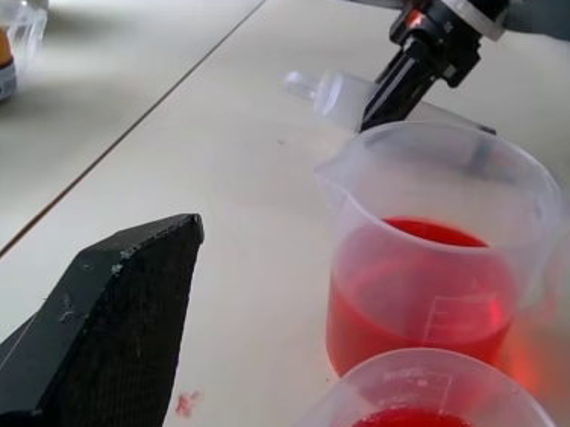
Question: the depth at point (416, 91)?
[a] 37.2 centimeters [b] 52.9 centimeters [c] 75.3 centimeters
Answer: [a]

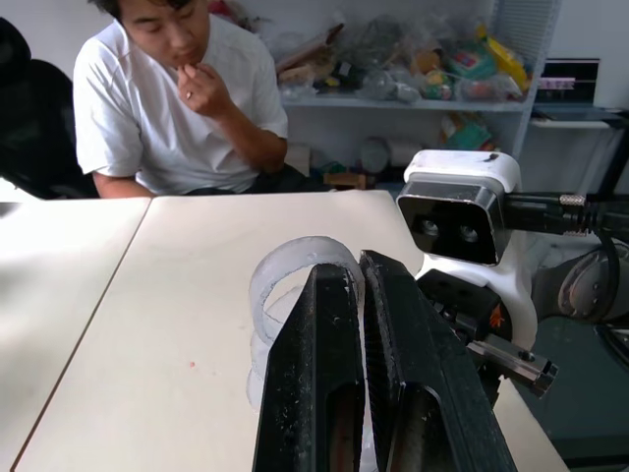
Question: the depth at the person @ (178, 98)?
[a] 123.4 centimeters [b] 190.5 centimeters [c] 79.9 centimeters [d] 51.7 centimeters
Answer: [c]

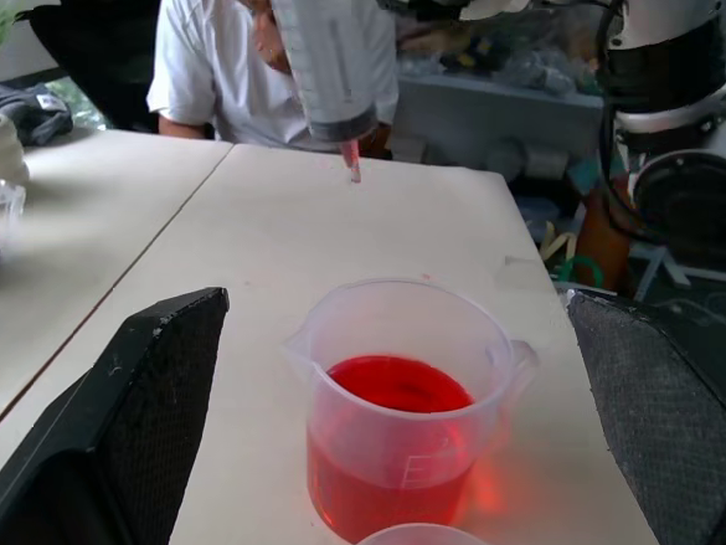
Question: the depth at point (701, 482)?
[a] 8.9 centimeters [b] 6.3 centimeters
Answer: [b]

